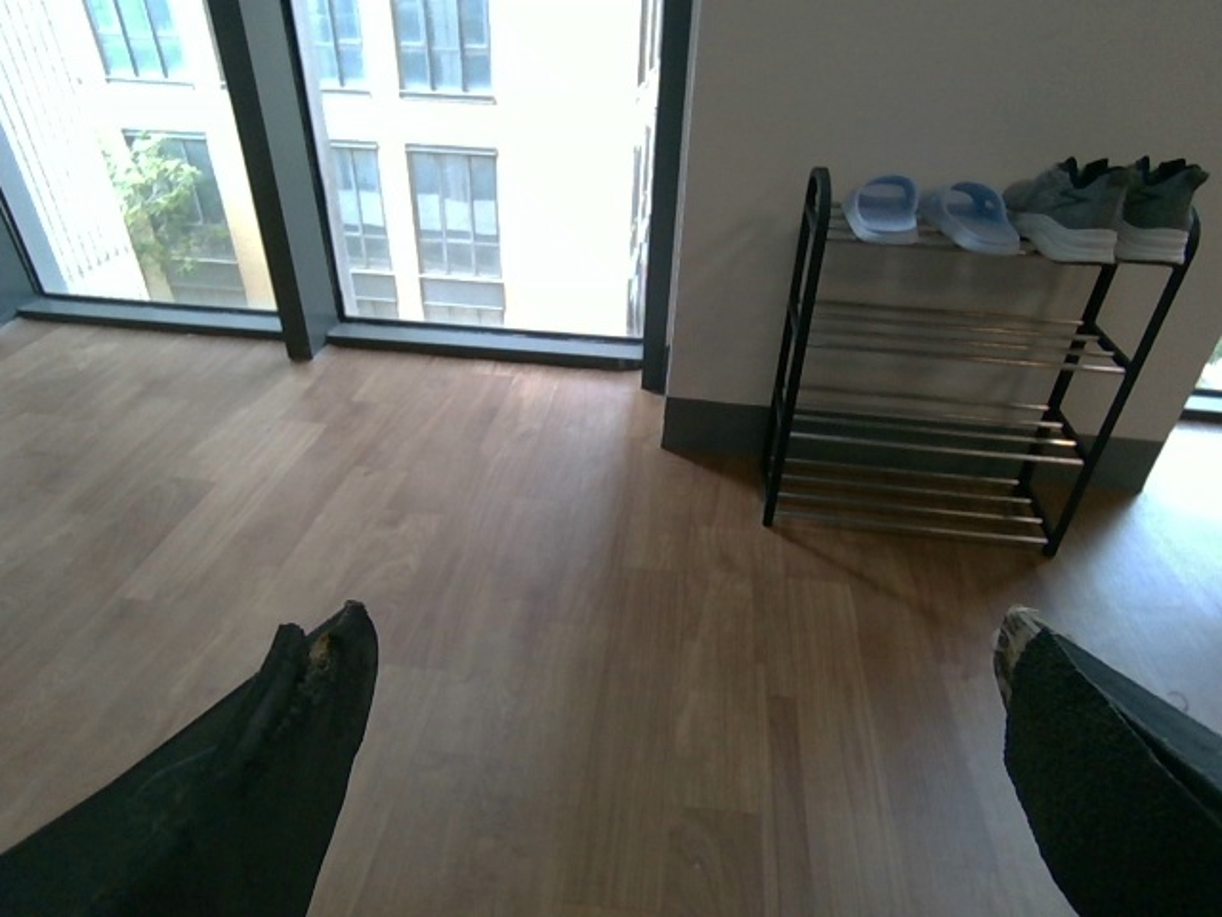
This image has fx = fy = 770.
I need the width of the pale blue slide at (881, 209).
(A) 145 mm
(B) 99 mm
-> (B) 99 mm
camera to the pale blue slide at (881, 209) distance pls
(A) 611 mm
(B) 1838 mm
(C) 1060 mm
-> (C) 1060 mm
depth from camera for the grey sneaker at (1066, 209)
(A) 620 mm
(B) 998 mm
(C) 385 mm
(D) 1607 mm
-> (B) 998 mm
